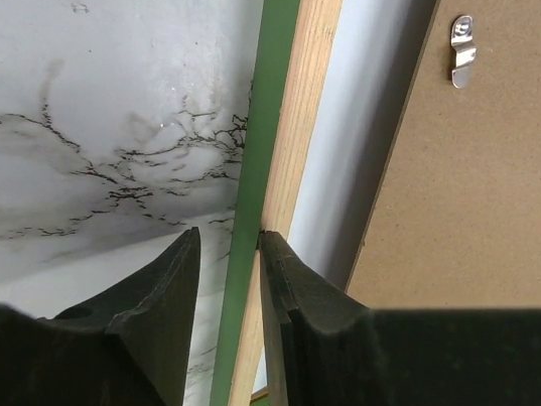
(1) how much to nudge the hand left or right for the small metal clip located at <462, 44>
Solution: About 3.9 in to the right.
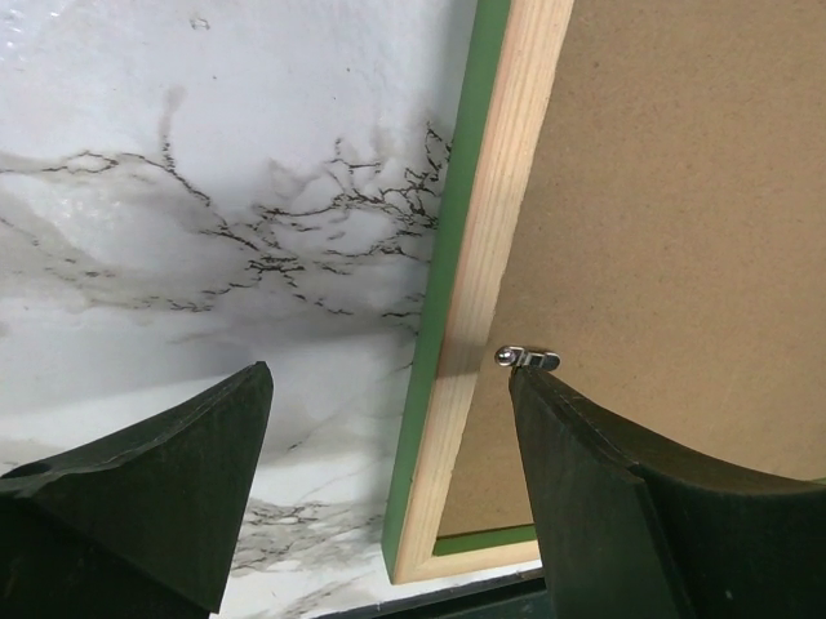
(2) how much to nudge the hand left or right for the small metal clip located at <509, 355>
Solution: About 1.5 in to the right.
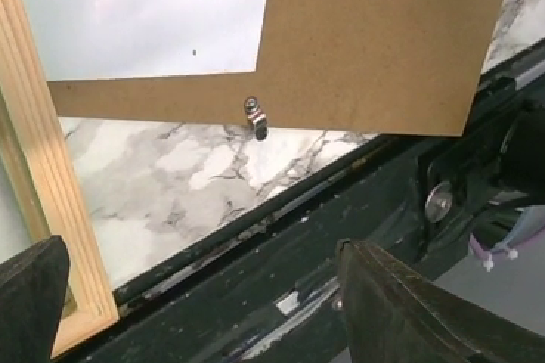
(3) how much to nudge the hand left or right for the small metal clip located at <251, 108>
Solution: About 0.6 in to the right.
